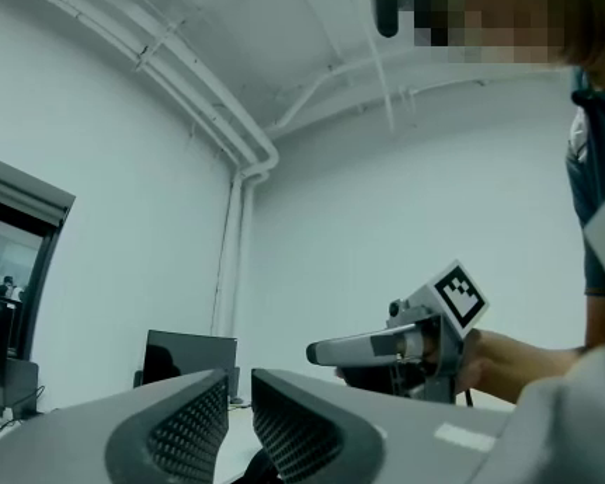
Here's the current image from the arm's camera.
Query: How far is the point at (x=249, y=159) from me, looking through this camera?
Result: I'd say 187 centimeters.
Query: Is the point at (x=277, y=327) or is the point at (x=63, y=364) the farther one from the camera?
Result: Looks like the point at (x=277, y=327).
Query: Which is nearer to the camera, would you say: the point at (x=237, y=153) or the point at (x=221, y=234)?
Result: The point at (x=221, y=234), I think.
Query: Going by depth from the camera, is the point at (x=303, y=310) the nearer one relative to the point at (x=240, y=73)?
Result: Yes
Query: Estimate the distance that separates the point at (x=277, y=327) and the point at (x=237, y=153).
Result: Approximately 160 centimeters.
